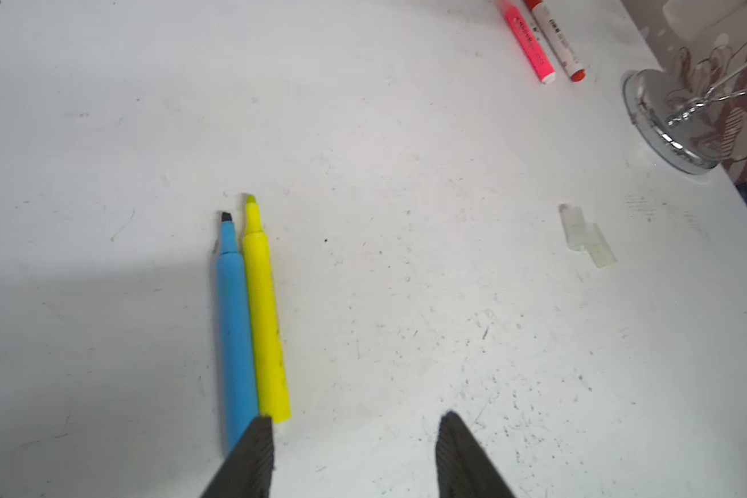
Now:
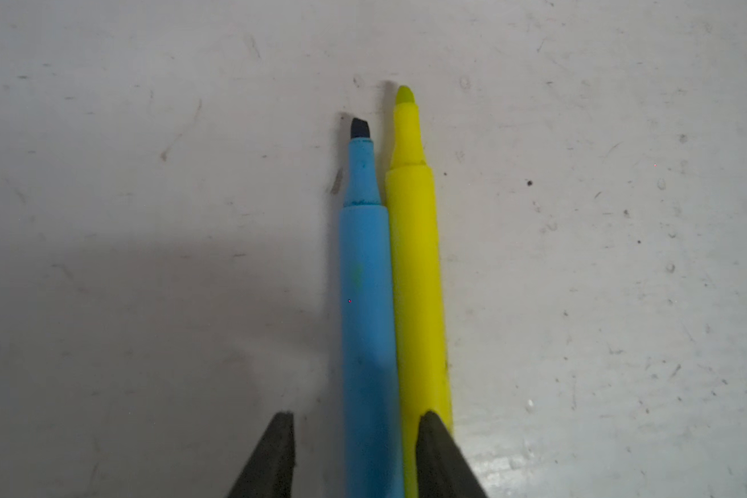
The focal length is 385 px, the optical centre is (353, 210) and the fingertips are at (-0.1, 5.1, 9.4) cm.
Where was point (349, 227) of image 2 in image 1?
[221, 266]
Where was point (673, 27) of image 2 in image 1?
[398, 158]
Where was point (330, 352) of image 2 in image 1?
[214, 339]
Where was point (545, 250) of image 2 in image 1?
[336, 275]
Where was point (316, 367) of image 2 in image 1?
[206, 348]
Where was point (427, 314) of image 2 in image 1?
[265, 306]
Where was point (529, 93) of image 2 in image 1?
[323, 194]
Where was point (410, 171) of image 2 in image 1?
[254, 235]
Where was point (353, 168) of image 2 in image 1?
[223, 236]
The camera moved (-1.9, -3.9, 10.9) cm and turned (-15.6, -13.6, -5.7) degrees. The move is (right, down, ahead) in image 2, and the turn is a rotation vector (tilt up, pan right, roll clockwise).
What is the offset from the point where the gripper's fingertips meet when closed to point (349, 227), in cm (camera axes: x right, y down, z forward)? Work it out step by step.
Same point in image 1: (221, 266)
Lens distortion: small
Without the rotation = (221, 266) rotated by (15.6, 13.6, 5.7) degrees = (318, 152)
Parallax in y = 152 - 227 = -75 px
Pixels from centre = 152 - 210 = -58 px
Depth = (focal length * move down - pixels from centre * move ahead) / parallax = (385 * (-3.9) - (-58) * 10.9) / (-75) = (-1501.5 - (-632.2)) / (-75) = -869.3 / (-75) = 11.6 cm
Right of the camera = (x - centre x) * depth / focal length = (349 - 353) * 11.6 / 385 = -0.1 cm
Down from the camera = (y - centre y) * depth / focal length = (227 - 210) * 11.6 / 385 = 0.5 cm
From the fingertips = (right, down, depth) - fingertips = (-0.1, 0.5, 11.6) - (-0.1, 5.1, 9.4) = (0.0, -4.6, 2.2) cm
Between the fingers? no
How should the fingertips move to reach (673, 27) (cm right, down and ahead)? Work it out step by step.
Same point in image 1: (398, 158)
Lens distortion: small
Without the rotation = (398, 158) rotated by (15.6, 13.6, 5.7) degrees = (515, 47)
Parallax in x = 515 - 673 = -158 px
Pixels from centre = 515 - 353 = 162 px
Depth = (focal length * move right - pixels from centre * move ahead) / parallax = (385 * (-1.9) - 162 * 10.9) / (-158) = (-731.5 - 1765.8) / (-158) = -2497.3 / (-158) = 15.8 cm
Right of the camera ≈ 13.2 cm
Down from the camera ≈ -7.0 cm
From the fingertips = (right, down, depth) - fingertips = (13.2, -7.0, 15.8) - (-0.1, 5.1, 9.4) = (13.3, -12.1, 6.4) cm
Between the fingers? no
